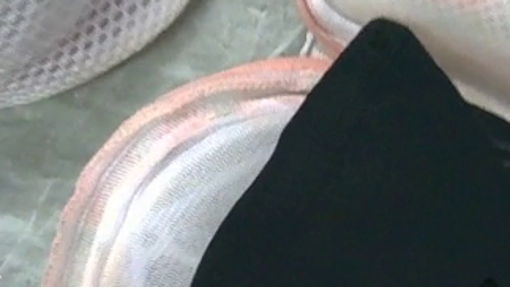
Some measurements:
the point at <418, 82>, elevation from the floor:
3 cm
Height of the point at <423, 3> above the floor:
2 cm
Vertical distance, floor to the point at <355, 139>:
3 cm
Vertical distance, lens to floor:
24 cm
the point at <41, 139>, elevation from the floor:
0 cm
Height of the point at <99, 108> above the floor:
0 cm
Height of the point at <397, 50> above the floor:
3 cm
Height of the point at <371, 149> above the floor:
3 cm
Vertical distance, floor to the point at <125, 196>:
3 cm
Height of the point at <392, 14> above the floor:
2 cm
